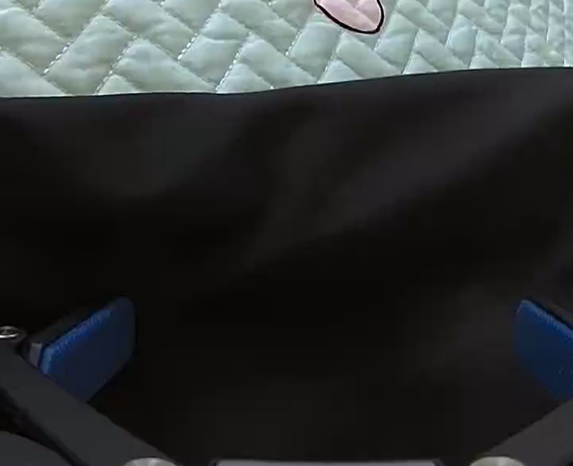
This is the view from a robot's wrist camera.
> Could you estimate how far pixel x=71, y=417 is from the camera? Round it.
Its depth is about 7 cm.
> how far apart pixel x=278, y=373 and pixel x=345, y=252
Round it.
I get 4 cm.
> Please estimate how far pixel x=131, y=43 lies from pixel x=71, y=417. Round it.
It comes to 12 cm.
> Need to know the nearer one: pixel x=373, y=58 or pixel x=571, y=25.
Pixel x=373, y=58.
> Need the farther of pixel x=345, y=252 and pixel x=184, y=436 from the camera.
That would be pixel x=345, y=252.
